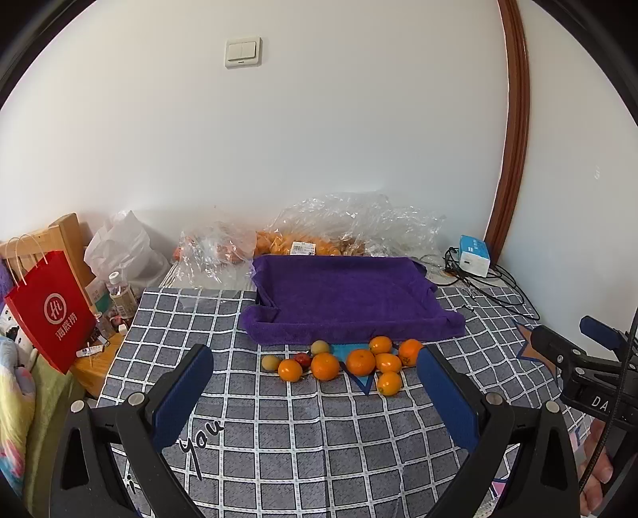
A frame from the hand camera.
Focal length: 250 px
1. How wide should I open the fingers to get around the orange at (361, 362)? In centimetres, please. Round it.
About 4 cm.
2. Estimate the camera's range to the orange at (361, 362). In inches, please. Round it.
About 12 in.
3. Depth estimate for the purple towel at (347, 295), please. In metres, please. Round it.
About 0.47 m.
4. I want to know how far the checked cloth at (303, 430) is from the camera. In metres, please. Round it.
About 0.25 m.
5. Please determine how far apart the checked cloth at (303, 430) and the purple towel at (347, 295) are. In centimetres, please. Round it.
About 28 cm.
